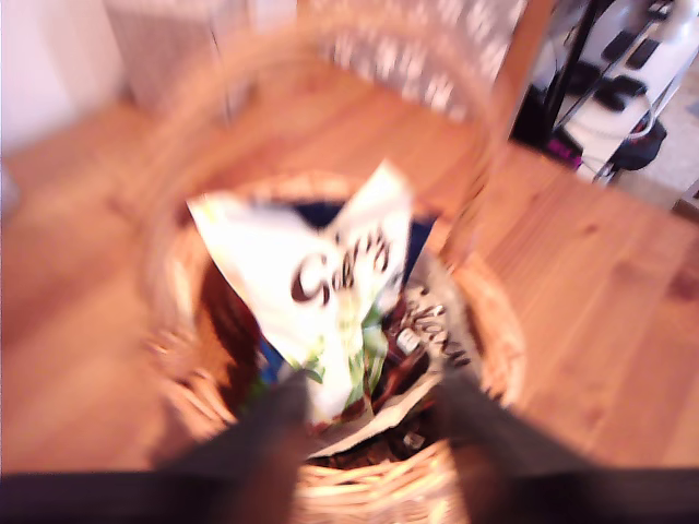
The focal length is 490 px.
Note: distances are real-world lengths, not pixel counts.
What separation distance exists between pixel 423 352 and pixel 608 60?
4.404ft

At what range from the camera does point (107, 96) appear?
58.7 cm

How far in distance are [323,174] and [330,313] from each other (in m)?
0.320

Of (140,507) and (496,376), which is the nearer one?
(140,507)

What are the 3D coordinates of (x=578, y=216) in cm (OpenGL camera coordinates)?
(21.7, 5.0, -48.6)

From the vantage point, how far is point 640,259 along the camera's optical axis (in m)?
0.451

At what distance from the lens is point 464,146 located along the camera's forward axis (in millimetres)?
555

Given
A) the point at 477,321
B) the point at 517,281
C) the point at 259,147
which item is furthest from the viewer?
the point at 259,147

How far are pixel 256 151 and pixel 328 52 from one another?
19.8 cm

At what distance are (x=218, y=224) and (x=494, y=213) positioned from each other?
0.293 metres

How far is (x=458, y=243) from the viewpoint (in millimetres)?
279

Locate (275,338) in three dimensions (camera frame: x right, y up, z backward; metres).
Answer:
(-0.036, -0.032, -0.221)

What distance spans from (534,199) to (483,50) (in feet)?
0.539

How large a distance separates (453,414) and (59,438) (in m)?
0.330

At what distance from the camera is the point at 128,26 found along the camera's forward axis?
1.620ft

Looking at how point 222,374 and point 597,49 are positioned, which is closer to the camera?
point 222,374

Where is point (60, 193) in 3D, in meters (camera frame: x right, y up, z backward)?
(-0.291, 0.073, -0.487)

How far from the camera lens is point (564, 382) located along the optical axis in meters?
0.374

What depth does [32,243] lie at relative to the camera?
44.4 centimetres

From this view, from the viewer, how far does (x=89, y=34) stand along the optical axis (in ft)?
1.754

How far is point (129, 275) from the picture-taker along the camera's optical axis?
1.392 feet

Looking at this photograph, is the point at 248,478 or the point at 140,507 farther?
the point at 248,478

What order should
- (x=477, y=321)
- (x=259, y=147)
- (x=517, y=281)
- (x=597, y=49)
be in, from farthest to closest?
(x=597, y=49), (x=259, y=147), (x=517, y=281), (x=477, y=321)
